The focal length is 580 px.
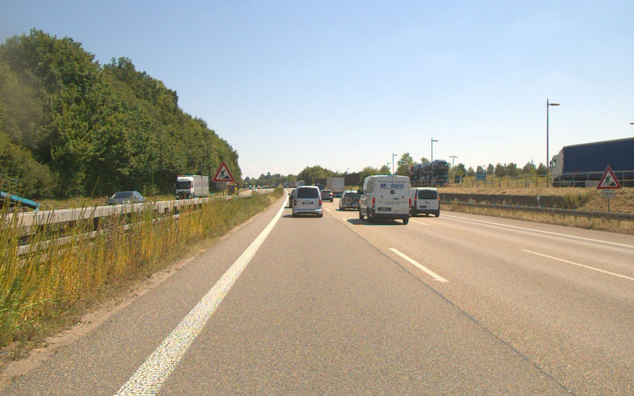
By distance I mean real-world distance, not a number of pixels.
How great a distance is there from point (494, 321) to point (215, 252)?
8.84m

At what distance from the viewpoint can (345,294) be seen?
29.0 feet

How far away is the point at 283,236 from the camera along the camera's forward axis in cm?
2000

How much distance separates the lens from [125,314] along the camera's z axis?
7.21m

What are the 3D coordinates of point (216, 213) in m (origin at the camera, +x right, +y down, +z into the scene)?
(-3.73, 0.54, 21.66)

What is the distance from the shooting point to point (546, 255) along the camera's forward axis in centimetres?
1474

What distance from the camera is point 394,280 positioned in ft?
34.0

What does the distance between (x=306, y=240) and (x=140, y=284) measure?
360 inches

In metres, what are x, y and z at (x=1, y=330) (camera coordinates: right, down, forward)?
(-3.00, 1.20, 5.53)

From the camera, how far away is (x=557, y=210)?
103 ft

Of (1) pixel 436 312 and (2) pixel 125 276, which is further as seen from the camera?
(2) pixel 125 276

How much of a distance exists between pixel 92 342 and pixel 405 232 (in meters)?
17.6

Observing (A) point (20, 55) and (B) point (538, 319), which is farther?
(A) point (20, 55)

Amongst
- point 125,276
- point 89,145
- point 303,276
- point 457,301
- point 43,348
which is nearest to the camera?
point 43,348

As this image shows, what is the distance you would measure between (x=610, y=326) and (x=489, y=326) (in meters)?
1.49

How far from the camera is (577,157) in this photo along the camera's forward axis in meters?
53.4

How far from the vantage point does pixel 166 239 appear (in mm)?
13627

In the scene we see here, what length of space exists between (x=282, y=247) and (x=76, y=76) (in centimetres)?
6334

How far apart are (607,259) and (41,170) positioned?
57.0 meters

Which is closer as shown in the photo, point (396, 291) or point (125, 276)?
point (396, 291)

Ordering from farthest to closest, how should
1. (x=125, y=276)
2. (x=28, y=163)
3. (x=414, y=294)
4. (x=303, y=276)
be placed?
(x=28, y=163) → (x=303, y=276) → (x=125, y=276) → (x=414, y=294)

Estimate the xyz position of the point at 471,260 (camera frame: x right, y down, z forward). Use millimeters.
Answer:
(3595, 1383, 13612)

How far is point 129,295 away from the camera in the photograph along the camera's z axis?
879 cm
